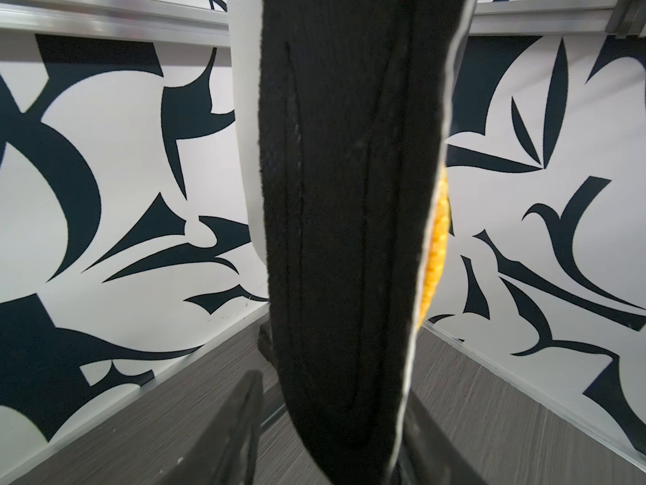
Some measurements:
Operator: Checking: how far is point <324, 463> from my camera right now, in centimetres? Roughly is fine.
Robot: 8
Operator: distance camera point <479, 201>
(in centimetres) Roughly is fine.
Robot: 43
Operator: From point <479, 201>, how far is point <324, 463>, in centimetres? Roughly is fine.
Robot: 45
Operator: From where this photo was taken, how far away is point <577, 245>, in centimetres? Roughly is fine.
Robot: 37
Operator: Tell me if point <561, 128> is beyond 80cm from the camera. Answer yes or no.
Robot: no
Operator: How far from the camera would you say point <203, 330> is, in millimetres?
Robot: 449
